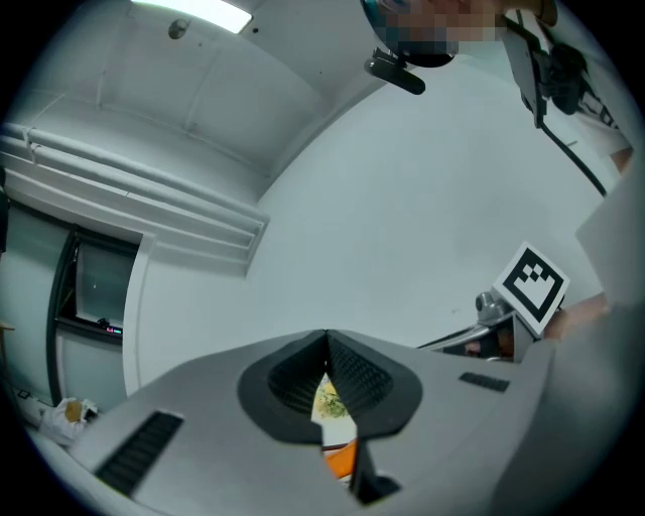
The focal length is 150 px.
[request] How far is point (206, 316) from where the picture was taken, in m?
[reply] 1.009 meters.
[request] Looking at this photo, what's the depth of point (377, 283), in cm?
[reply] 53.5 centimeters.
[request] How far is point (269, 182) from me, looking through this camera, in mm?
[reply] 1981 millimeters.
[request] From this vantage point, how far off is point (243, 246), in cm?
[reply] 152.0 centimeters.
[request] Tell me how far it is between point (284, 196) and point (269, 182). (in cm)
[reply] 101.8 centimeters.
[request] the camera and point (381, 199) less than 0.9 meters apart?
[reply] Yes.
